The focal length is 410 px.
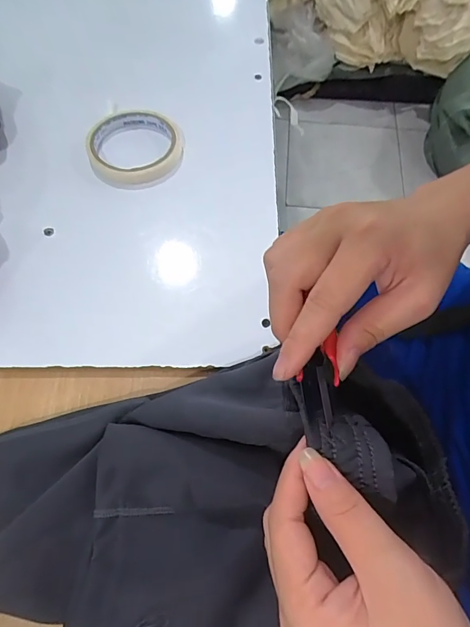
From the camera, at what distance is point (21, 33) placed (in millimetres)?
1190

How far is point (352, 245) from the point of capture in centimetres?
19.5

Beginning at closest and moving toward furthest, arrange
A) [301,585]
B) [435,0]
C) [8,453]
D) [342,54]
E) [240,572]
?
1. [301,585]
2. [240,572]
3. [8,453]
4. [435,0]
5. [342,54]

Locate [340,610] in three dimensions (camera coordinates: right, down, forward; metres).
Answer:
(0.042, 0.119, 0.159)

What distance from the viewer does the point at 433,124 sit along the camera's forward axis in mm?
1441

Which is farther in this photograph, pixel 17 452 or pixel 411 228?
pixel 17 452

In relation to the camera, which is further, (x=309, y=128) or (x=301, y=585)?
(x=309, y=128)

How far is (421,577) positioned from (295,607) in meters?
0.052

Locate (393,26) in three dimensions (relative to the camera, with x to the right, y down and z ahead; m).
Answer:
(0.523, -0.939, 1.359)

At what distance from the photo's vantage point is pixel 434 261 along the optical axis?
20.5 centimetres

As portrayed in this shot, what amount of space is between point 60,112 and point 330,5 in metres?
1.006

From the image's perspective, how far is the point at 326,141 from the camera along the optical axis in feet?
4.819

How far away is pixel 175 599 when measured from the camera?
239 mm

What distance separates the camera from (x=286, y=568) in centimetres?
17.0

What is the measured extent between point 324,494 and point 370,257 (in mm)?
111

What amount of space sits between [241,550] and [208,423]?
8.2 centimetres

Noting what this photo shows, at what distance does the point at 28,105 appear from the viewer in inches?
58.69

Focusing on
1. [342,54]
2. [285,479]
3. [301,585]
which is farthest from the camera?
[342,54]

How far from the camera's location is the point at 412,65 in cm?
144.6

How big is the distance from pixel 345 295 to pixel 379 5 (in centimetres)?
155.2

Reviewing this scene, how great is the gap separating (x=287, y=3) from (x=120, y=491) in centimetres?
169.1

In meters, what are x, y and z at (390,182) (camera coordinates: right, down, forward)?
(0.561, -0.469, 1.472)
